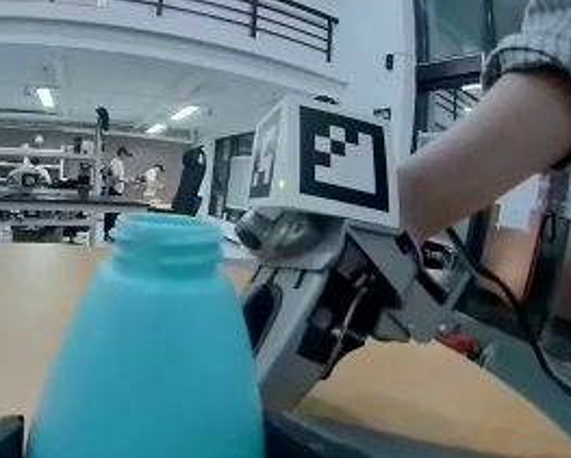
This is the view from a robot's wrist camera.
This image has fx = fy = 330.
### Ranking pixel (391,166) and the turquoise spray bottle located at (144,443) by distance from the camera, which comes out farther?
Pixel (391,166)

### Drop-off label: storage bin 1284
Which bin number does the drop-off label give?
Bin 1284

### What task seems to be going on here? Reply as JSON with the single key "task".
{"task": "handling a bottle with hand-held grippers at a table"}

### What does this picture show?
A turquoise bottle with an open threaded neck stands in front of the camera, while a person's arm reaches toward a gripper device bearing black-and-white square markers over a wooden table in a workshop-like room.

